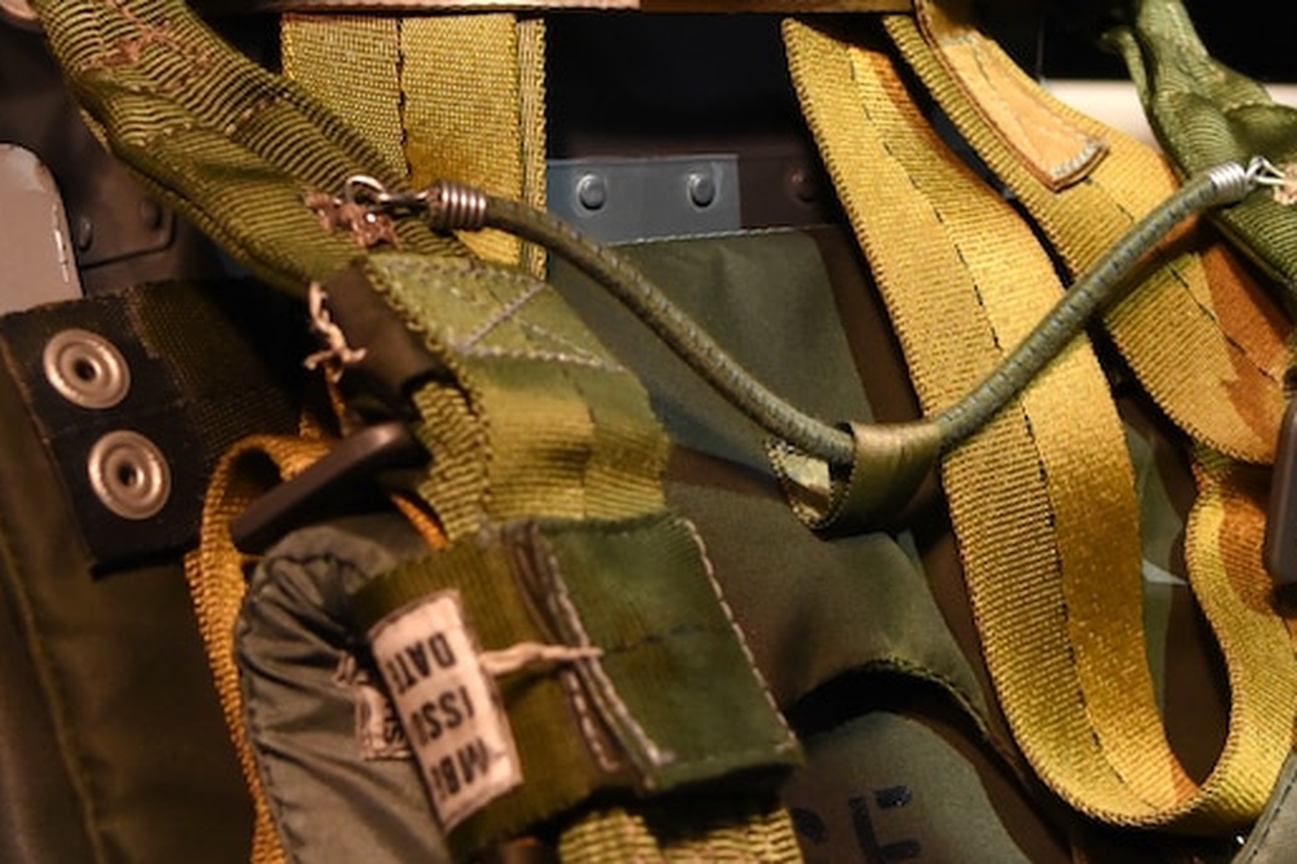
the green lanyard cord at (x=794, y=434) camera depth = 784 millimetres.
